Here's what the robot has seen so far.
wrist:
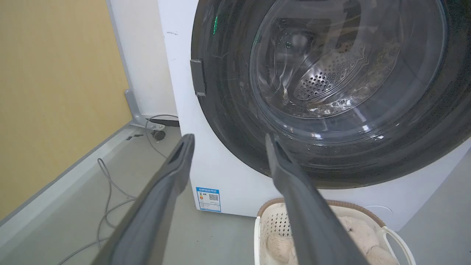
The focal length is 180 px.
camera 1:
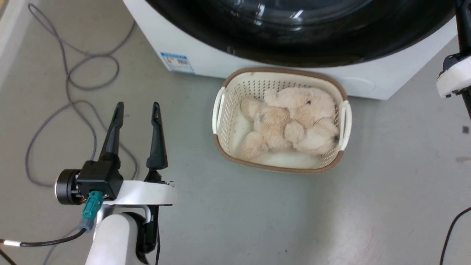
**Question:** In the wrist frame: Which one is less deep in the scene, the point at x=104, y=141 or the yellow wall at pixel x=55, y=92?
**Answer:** The yellow wall at pixel x=55, y=92.

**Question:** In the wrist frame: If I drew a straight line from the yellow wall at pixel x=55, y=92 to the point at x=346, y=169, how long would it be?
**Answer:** About 94.4 cm.

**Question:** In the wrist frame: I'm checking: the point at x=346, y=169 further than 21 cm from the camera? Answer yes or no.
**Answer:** Yes.

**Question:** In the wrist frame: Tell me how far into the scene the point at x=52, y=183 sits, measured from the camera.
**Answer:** About 64.7 cm.

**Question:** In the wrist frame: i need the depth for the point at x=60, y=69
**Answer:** About 63.3 cm.

